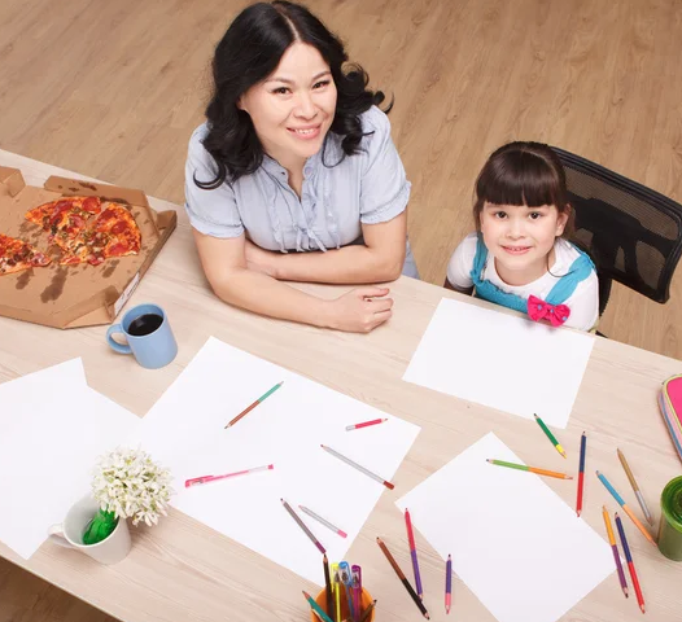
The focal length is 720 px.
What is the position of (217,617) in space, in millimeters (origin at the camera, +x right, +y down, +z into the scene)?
(-197, 489, 1141)

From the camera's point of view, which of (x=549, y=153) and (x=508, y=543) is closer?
(x=508, y=543)

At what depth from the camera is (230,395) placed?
56.2 inches

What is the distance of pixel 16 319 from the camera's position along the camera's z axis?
1.59 meters

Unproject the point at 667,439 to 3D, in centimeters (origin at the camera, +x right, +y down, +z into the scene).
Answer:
(59, 23, 128)

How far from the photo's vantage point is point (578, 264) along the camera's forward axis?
1.54m

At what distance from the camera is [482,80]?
3329 mm

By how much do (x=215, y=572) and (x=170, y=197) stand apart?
2.11 m

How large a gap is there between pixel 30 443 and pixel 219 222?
59 cm

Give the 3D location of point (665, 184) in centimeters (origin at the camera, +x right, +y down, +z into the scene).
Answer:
(130, -50, 283)

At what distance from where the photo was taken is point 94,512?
3.98 feet

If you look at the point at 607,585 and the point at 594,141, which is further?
the point at 594,141

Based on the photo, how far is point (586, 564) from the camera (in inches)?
45.2

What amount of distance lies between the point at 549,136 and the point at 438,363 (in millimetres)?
1971

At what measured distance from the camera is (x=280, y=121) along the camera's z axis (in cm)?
143

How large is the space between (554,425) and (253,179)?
829 mm

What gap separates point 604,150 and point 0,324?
7.96ft

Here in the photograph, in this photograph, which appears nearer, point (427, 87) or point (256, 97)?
point (256, 97)

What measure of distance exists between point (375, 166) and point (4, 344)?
2.92 feet

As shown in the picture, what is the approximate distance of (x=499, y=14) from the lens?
12.0ft

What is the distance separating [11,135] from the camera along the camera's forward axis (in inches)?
131

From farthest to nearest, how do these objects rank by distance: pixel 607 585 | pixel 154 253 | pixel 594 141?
pixel 594 141 > pixel 154 253 > pixel 607 585

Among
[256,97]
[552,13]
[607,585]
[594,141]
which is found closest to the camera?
[607,585]
